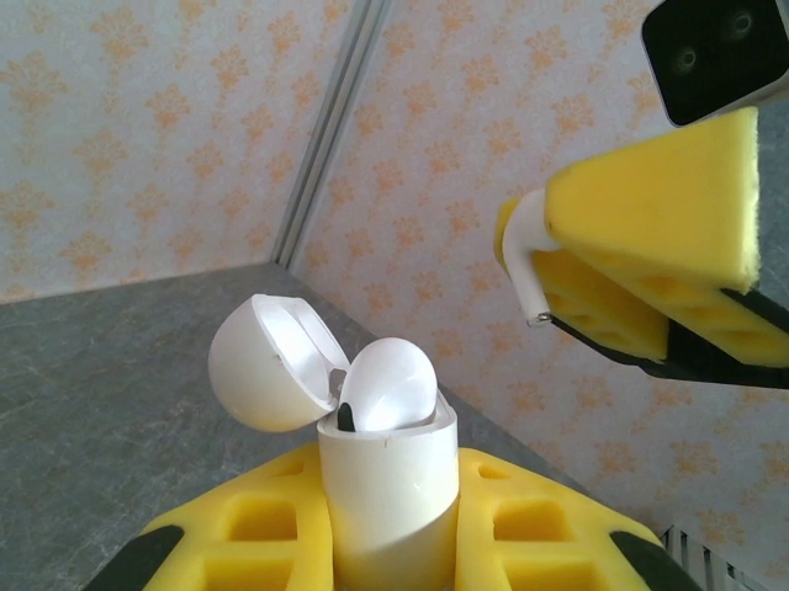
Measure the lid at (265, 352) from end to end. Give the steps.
True span ≈ 2.0 cm
Opposite edges: (235, 310), (313, 420)
Span in the image = √((313 − 235)² + (420 − 310)²) = 135 px
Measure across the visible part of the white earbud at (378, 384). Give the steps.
True span ≈ 1.4 cm
Opposite edges: (343, 384), (437, 384)
Span in the image = 437 − 343 = 94 px
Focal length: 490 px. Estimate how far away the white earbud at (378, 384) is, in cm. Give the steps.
Distance = focal length × true span / span in the image = 490 × 1.4 / 94 = 7.3 cm
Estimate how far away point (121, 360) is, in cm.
50.0
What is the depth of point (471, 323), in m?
0.739
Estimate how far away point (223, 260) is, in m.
0.784
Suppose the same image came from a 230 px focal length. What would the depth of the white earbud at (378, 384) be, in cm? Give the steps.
Distance = focal length × true span / span in the image = 230 × 1.4 / 94 = 3.4 cm
